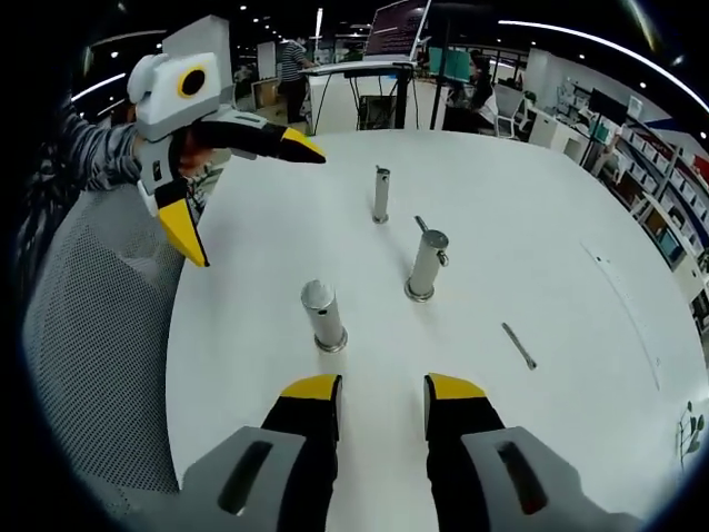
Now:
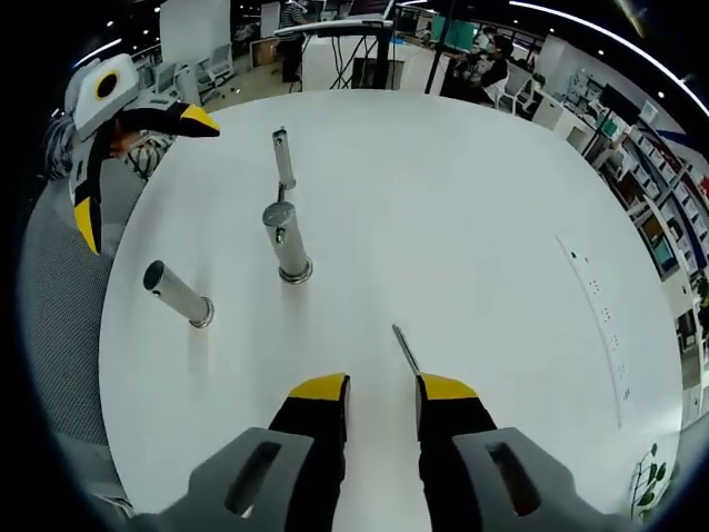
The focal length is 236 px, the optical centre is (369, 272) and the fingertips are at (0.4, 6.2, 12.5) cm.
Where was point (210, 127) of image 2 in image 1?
[316, 152]
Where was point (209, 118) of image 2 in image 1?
[311, 144]
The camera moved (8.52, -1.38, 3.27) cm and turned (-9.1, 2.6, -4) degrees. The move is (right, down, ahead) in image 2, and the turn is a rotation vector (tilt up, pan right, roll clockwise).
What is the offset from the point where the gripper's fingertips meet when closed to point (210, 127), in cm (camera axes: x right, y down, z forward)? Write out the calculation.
In image 1: (316, 152)
Lens distortion: too large to triangulate
Depth ≈ 14.2 cm
Right of the camera ≈ -14.0 cm
Down from the camera ≈ -12.7 cm
From the fingertips = (right, down, depth) - fingertips = (-14.0, -12.7, 14.2) - (0.4, 6.2, 12.5) = (-14.4, -18.9, 1.7) cm
If I closed now, would that point be between the fingertips? no
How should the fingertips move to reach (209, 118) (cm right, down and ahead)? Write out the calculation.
In image 1: (311, 144)
Lens distortion: too large to triangulate
Depth ≈ 14.1 cm
Right of the camera ≈ -14.5 cm
Down from the camera ≈ -13.9 cm
From the fingertips = (right, down, depth) - fingertips = (-14.5, -13.9, 14.1) - (0.4, 6.2, 12.5) = (-14.9, -20.1, 1.6) cm
If I closed now, would that point be between the fingertips? no
